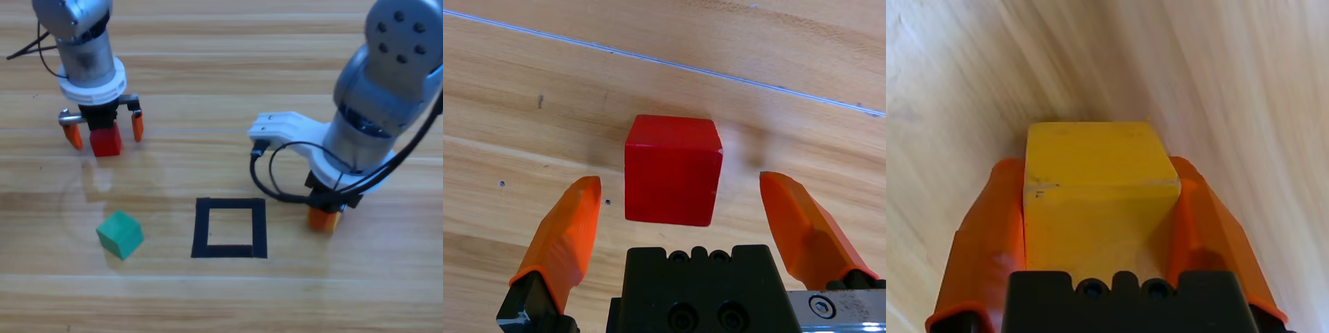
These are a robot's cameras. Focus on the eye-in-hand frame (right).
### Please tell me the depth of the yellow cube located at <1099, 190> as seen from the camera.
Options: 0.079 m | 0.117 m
0.117 m

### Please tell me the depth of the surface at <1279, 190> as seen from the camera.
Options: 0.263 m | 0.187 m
0.187 m

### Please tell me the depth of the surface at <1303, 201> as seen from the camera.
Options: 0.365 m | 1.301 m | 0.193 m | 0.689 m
0.193 m

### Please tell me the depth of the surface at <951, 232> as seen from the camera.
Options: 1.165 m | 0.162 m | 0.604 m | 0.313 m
0.162 m

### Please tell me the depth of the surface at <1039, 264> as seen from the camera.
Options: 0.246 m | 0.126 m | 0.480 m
0.126 m

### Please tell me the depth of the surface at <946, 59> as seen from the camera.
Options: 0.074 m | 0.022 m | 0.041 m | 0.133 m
0.133 m

